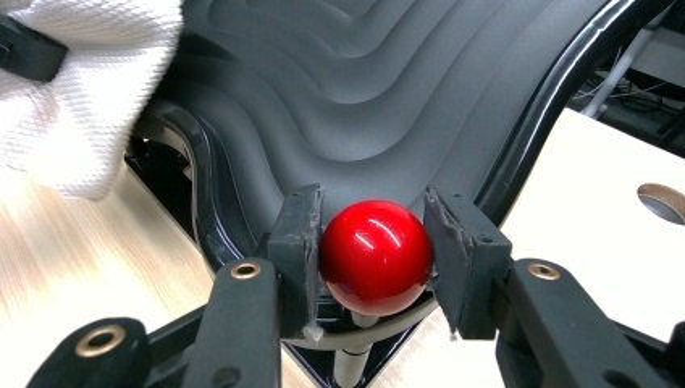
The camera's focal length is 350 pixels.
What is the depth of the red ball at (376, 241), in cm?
9.1
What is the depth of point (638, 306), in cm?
24.4
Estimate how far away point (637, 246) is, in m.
0.279
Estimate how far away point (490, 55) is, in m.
0.146
